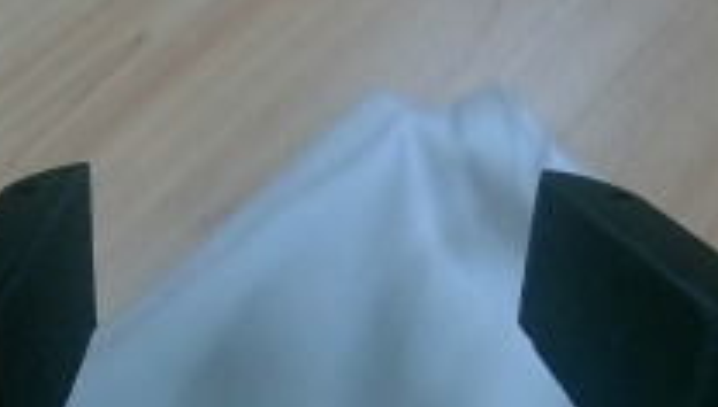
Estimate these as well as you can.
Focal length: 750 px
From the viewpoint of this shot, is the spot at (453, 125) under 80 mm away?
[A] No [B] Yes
[A] No
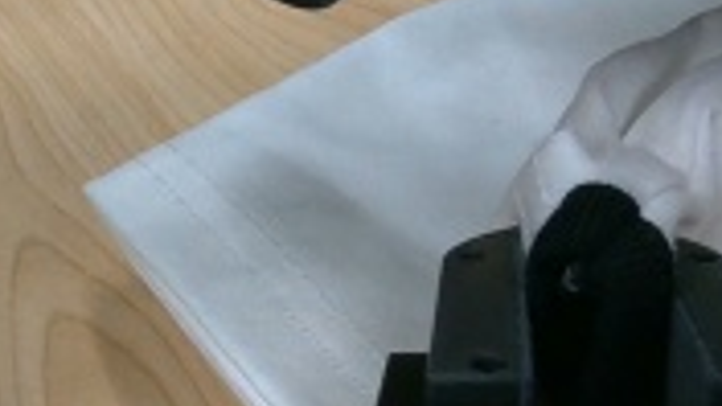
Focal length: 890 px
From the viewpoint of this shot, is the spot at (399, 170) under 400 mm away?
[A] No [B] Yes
[B] Yes
